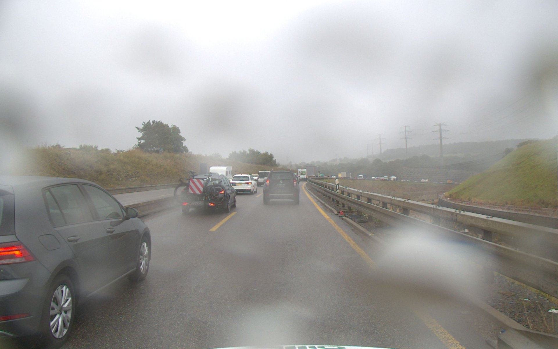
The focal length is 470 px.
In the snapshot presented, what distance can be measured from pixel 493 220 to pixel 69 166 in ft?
156

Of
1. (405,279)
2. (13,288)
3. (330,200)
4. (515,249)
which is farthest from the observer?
(330,200)

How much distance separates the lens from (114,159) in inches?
2483

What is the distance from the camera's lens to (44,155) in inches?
1763

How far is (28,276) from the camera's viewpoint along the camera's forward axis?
335 cm

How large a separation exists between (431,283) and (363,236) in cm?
480

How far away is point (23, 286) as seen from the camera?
3343 mm

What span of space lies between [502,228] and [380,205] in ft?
22.1

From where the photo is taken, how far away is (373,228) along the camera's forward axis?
40.0ft

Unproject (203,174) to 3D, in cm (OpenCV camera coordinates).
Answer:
(-315, 13, 1849)

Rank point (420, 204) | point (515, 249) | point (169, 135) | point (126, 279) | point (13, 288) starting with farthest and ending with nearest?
point (169, 135) → point (420, 204) → point (126, 279) → point (515, 249) → point (13, 288)

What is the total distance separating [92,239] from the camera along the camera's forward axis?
15.6 feet

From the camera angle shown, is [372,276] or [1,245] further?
[372,276]

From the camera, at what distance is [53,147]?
162 feet

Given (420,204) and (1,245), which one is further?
(420,204)

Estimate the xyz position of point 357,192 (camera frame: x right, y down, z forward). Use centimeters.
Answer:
(256, 70, 1632)

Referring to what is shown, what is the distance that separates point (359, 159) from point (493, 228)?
1408cm

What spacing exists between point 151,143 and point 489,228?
1234 cm

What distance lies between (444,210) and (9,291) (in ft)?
21.2

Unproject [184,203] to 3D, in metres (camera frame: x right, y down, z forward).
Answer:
(-3.41, 1.06, 16.21)

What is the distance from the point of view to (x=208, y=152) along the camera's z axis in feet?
54.2

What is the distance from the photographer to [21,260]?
3.29 meters
